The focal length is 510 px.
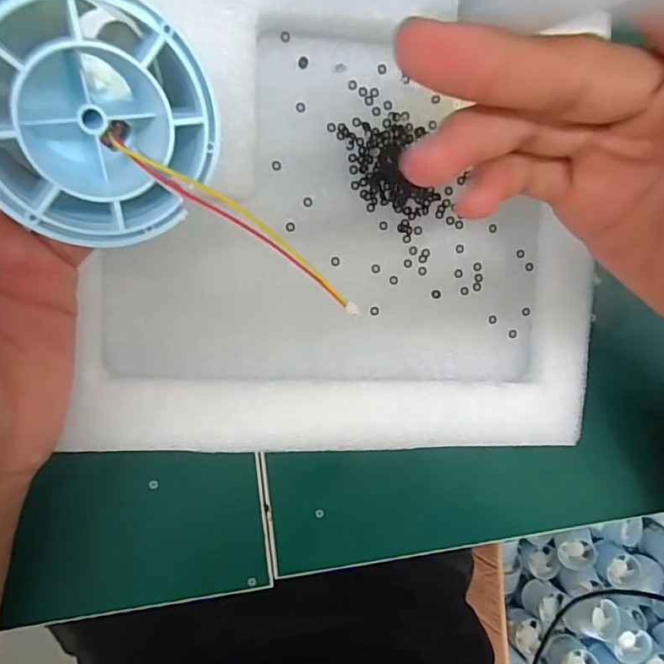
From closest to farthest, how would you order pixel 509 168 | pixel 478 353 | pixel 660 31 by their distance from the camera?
pixel 660 31 < pixel 509 168 < pixel 478 353

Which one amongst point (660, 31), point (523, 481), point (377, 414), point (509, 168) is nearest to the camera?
point (660, 31)

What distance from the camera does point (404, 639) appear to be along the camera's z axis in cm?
33.7

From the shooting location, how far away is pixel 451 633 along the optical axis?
1.290 feet

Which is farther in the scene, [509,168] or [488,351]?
[488,351]

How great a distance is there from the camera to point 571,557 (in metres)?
0.716

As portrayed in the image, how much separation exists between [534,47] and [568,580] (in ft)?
2.619

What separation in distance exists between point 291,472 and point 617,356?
0.565ft

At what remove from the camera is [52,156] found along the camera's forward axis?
0.428ft

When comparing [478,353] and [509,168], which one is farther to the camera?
[478,353]

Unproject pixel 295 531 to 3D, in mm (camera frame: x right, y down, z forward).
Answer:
(-17, 95, 234)

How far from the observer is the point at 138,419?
0.197 m

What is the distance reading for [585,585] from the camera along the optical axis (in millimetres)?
700

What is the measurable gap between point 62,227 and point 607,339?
24.2 cm

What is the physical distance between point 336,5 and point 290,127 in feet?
0.149

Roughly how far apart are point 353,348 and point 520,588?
27.81 inches

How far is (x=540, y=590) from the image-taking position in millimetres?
710

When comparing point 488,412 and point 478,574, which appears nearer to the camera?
point 488,412

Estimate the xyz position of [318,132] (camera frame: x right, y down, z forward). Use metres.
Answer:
(-0.005, -0.082, 0.215)

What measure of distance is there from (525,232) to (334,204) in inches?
3.37

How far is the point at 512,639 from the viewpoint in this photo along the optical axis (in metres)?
0.692

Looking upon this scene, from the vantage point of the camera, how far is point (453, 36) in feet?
0.405

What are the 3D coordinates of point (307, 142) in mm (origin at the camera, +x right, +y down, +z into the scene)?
(-10, -77, 215)
